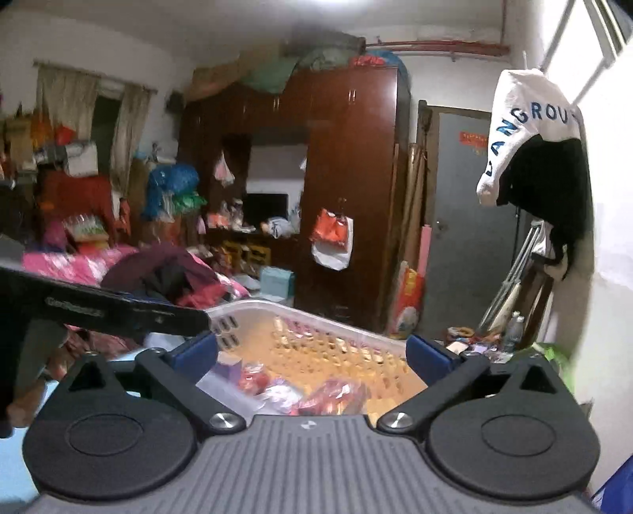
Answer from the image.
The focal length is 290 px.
Roughly how far is the spot at pixel column 88, row 272 from the translucent plastic basket @ column 276, row 307 in the actual scene? -> That's roughly 1.49m.
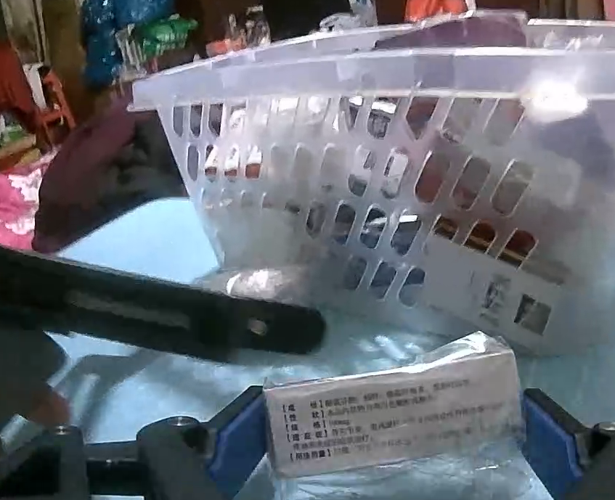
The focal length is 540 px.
Roughly how far is the spot at pixel column 584, row 308 from the basket @ column 424, row 191 in the actual scene? -> That's roughly 0.08m.
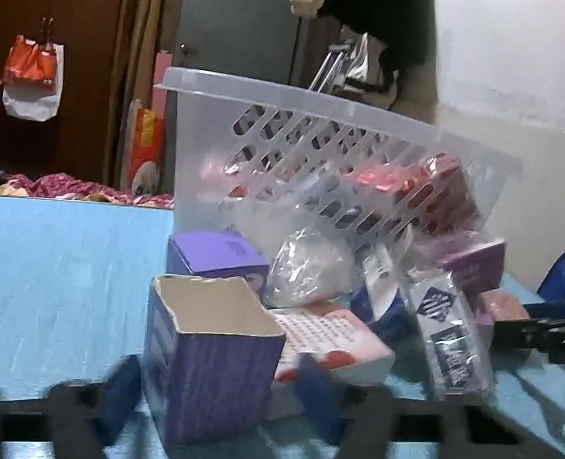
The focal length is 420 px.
Roughly how far is the spot at pixel column 363, row 152 from the open purple carton @ column 211, row 362 in the actual scene? -> That's roughly 0.19m.
